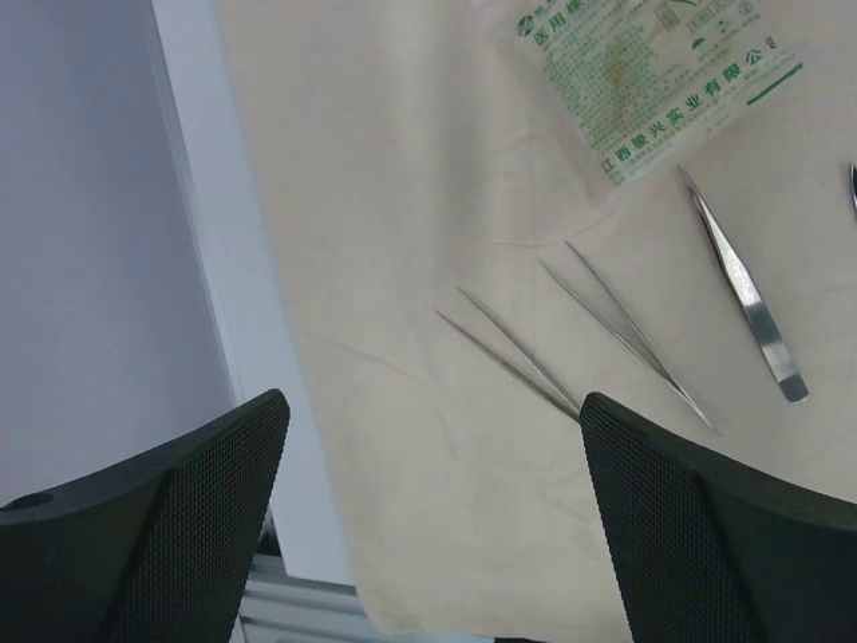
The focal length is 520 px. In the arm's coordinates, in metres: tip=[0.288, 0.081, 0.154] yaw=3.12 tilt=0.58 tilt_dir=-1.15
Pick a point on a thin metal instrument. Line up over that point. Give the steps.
Thin metal instrument: pixel (739, 277)
Going straight down, the gripper lands at: (507, 280)
Gap right in the image: about 0.109 m
Gap up in the image: about 0.009 m
Image right, in the arm's axes = (cos(yaw), sin(yaw)) = (cos(3.12), sin(3.12)) = (-1.000, 0.022)
Image up, in the arm's axes = (-sin(yaw), cos(yaw)) = (-0.022, -1.000)
Move = gap right * image right + gap up * image up = 0.109 * (-1.000, 0.022) + 0.009 * (-0.022, -1.000) = (-0.109, -0.007) m
Goal = tip + move = (0.288, 0.081) + (-0.109, -0.007) = (0.179, 0.074) m
Length of the move = sqrt((-0.109)^2 + (-0.007)^2) = 0.109 m
Lined up to begin with (within 0.02 m)? 0.109 >= 0.02, so no
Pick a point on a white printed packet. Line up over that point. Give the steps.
White printed packet: pixel (640, 79)
Going straight down, the gripper lands at: (507, 280)
Gap right in the image: about 0.053 m
Gap up in the image: about 0.092 m
Image right, in the arm's axes = (cos(yaw), sin(yaw)) = (cos(3.12), sin(3.12)) = (-1.000, 0.022)
Image up, in the arm's axes = (-sin(yaw), cos(yaw)) = (-0.022, -1.000)
Move = gap right * image right + gap up * image up = 0.053 * (-1.000, 0.022) + 0.092 * (-0.022, -1.000) = (-0.055, -0.091) m
Goal = tip + move = (0.288, 0.081) + (-0.055, -0.091) = (0.233, -0.010) m
Length of the move = sqrt((-0.055)^2 + (-0.091)^2) = 0.106 m
Lined up to begin with (within 0.02 m)? 0.106 >= 0.02, so no
